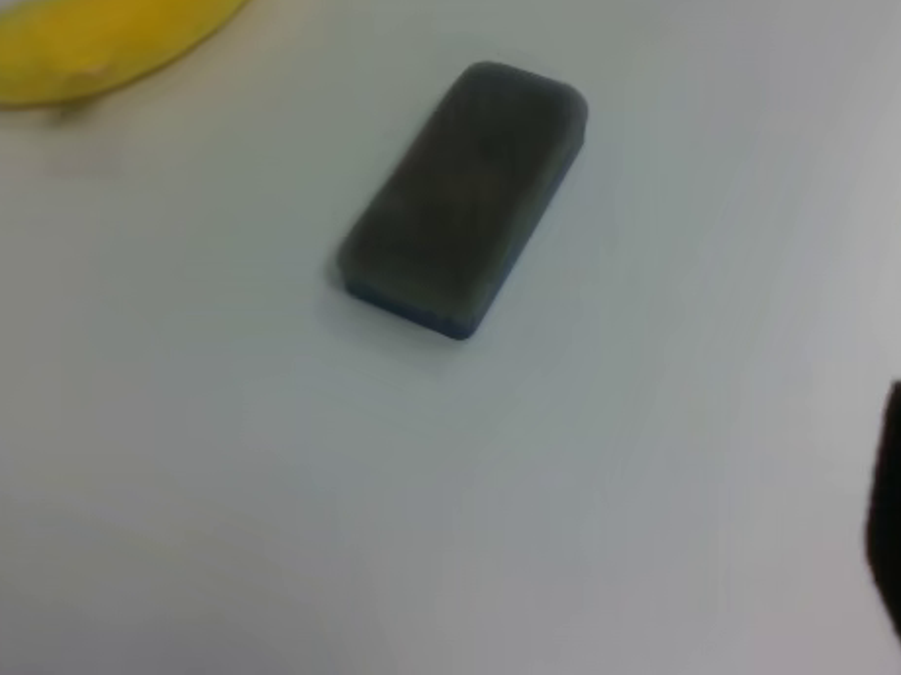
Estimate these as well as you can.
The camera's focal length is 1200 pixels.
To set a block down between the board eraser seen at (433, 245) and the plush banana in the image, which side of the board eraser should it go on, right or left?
left
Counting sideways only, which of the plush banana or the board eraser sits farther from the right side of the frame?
the plush banana
